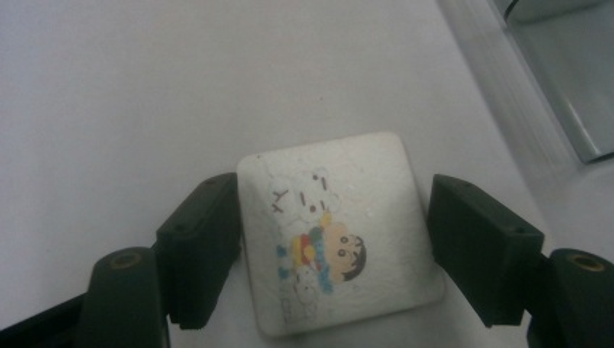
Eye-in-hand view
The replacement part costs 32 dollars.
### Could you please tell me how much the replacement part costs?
32 dollars

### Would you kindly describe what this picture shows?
A black two-fingered gripper is positioned around a white square piece printed with cartoon figures, on a pale surface with part of a clear container at the upper right.

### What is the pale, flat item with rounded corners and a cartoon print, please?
A white square tile or coaster

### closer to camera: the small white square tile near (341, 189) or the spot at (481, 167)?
the small white square tile near (341, 189)

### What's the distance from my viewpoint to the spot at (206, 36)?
12.8 cm

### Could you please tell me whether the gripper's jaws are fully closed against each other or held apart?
Held apart

